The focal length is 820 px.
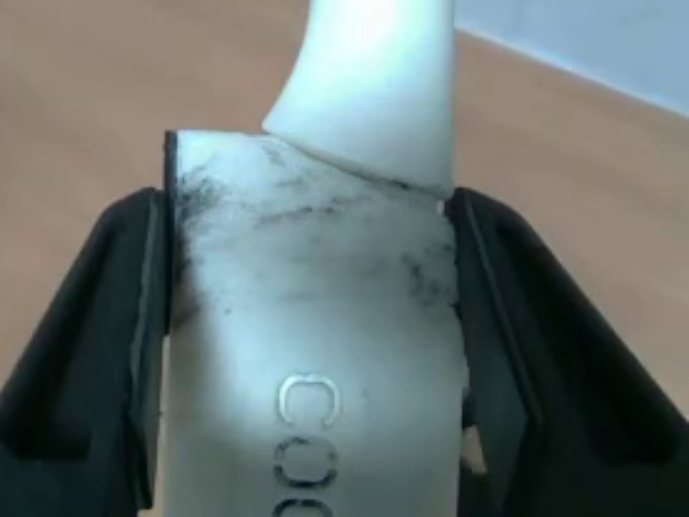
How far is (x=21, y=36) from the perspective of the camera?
28.82 inches

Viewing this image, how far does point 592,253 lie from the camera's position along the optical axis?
1.930 ft

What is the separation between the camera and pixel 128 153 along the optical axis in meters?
0.63

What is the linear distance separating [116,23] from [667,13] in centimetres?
46.9

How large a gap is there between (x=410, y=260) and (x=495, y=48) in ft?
2.11

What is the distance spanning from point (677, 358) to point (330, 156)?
1.460 ft

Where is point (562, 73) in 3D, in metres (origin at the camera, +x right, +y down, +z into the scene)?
(0.184, -0.158, 0.724)

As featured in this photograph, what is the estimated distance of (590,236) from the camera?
0.60 meters

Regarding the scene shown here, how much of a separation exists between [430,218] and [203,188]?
0.04 m

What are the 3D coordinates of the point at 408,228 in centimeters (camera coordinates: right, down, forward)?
(1.0, -0.5, 14.1)

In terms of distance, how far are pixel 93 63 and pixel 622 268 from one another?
0.46m

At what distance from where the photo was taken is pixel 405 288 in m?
0.14

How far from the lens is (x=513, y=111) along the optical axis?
0.69 metres

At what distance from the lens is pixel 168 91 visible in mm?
685

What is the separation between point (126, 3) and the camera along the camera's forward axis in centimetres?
77.2

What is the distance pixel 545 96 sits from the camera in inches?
27.60

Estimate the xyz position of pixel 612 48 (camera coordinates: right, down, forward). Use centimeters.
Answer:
(21.5, -17.1, 69.3)
